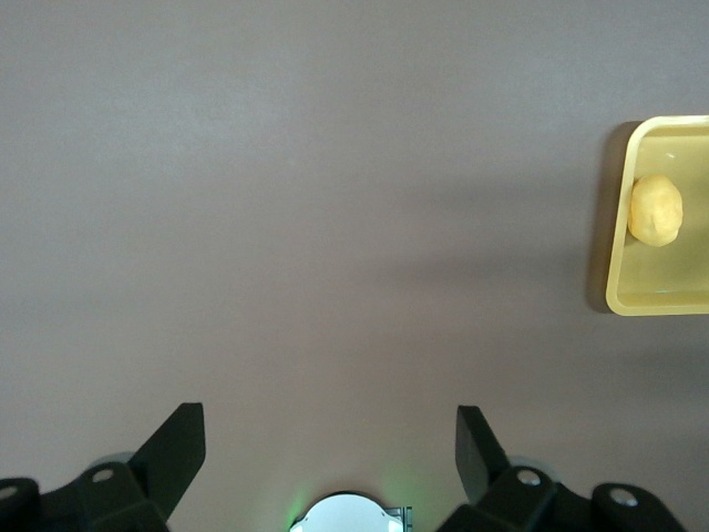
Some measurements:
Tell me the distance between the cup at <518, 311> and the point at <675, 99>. Cup not visible.
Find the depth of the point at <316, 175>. About 55.5 cm.
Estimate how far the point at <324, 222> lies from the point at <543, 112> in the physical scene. About 31.2 cm.
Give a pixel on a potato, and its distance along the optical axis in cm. <654, 210>, 53.6 cm
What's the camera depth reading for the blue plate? Not in view.
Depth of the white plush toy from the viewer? No white plush toy in this image.
